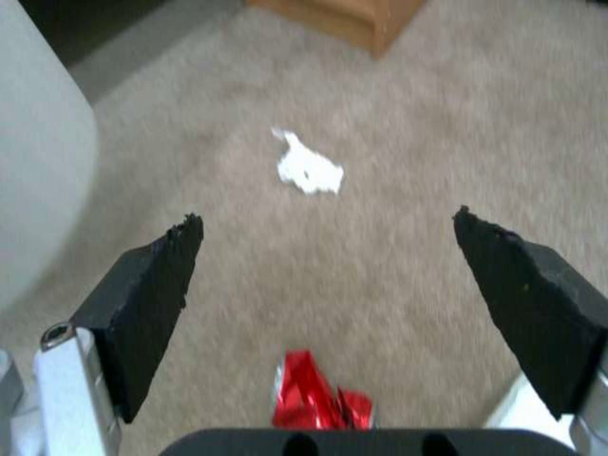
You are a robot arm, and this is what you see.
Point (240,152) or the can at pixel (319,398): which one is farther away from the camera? Point (240,152).
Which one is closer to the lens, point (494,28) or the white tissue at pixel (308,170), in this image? The white tissue at pixel (308,170).
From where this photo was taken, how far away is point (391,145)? 53.7cm.
